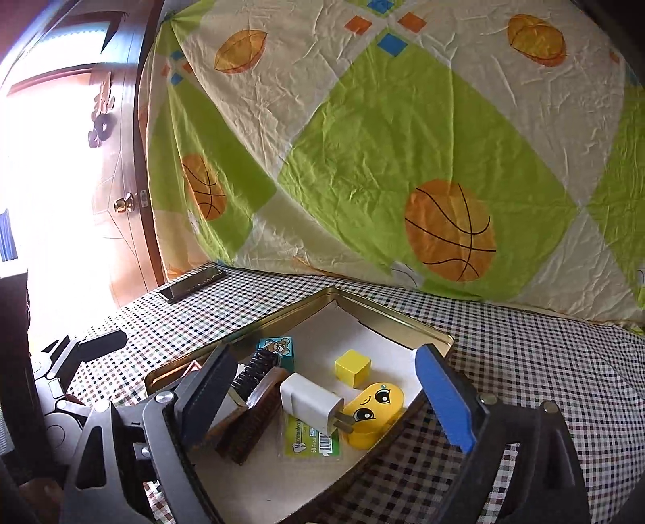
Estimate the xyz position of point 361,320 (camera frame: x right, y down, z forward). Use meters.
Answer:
(0.051, 0.060, 0.344)

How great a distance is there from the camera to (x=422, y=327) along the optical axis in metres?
0.270

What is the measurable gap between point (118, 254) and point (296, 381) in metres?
1.034

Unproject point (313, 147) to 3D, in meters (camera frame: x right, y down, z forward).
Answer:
(-0.020, -0.214, 0.367)

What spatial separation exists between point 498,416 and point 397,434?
6.03 inches

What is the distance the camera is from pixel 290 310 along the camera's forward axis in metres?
0.320

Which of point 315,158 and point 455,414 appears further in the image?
point 315,158

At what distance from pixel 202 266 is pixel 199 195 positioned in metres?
0.197

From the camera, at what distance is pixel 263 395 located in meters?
0.194

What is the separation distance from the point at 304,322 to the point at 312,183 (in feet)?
0.751

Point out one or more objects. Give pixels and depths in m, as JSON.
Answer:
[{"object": "white charger", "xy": [310, 398], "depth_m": 0.164}, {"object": "yellow smiley toy", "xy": [377, 410], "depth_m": 0.182}, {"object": "yellow cube", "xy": [352, 372], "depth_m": 0.236}, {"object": "brown comb", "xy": [253, 419], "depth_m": 0.177}]

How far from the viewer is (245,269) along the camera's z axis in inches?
22.32

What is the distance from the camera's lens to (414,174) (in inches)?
12.79

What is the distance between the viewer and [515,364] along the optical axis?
244 millimetres

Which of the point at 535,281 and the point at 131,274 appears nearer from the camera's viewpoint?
the point at 535,281

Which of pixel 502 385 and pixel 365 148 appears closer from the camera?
pixel 502 385

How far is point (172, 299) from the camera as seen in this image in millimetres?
433

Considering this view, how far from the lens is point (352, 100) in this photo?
0.308 metres
